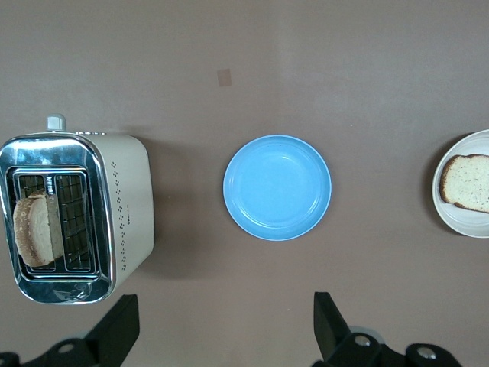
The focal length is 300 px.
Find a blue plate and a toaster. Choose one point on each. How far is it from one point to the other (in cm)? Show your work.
Blue plate: pixel (277, 179), depth ≈ 55.9 cm
Toaster: pixel (95, 176), depth ≈ 39.8 cm
Difference across the image ≈ 26.2 cm
Depth difference = 55.9 - 39.8 = 16.1 cm
Straight-line distance = √(difference across the image² + depth difference²) = √(26.2² + 16.1²) = 30.8 cm
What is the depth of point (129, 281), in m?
0.618
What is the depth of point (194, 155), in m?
0.568
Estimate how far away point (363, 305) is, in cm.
60.0
